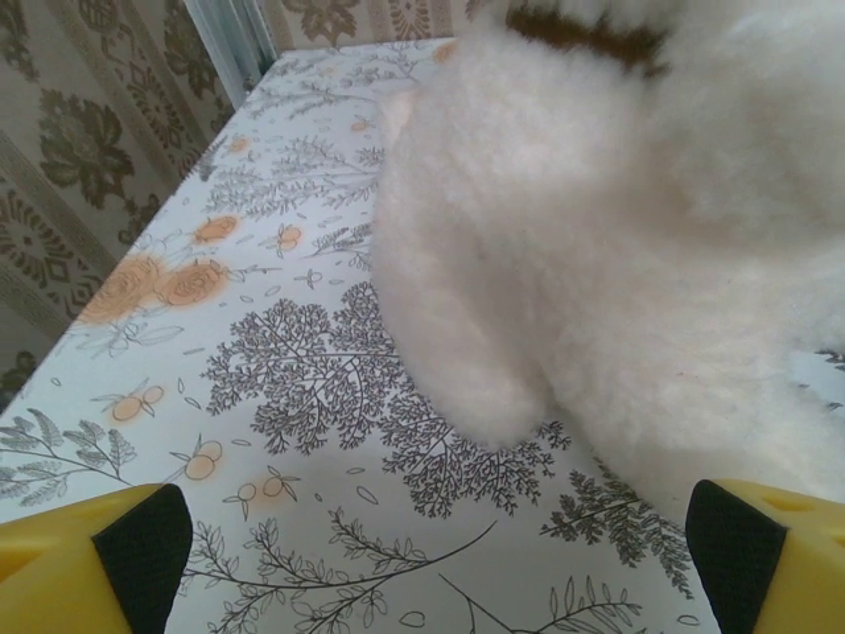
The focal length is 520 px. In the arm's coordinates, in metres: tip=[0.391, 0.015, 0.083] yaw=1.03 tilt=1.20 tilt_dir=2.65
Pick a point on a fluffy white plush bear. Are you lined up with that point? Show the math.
Fluffy white plush bear: pixel (619, 239)
Spot straight below the gripper: (471, 600)
Error right in the picture ≈ 0.037 m
Error up in the picture ≈ 0.030 m
Picture right, in the arm's axes = (cos(yaw), sin(yaw)) = (cos(1.03), sin(1.03)) = (0.515, 0.857)
Picture up, in the arm's axes = (-sin(yaw), cos(yaw)) = (-0.857, 0.515)
Move = error right · picture right + error up · picture up = 0.037 · (0.515, 0.857) + 0.030 · (-0.857, 0.515) = (-0.007, 0.047) m
Target = tip + move = (0.391, 0.015) + (-0.007, 0.047) = (0.384, 0.062) m
Distance to move = √((-0.007)² + 0.047²) = 0.048 m
Lined up (within 0.02 m)? 0.048 ≥ 0.02, so no
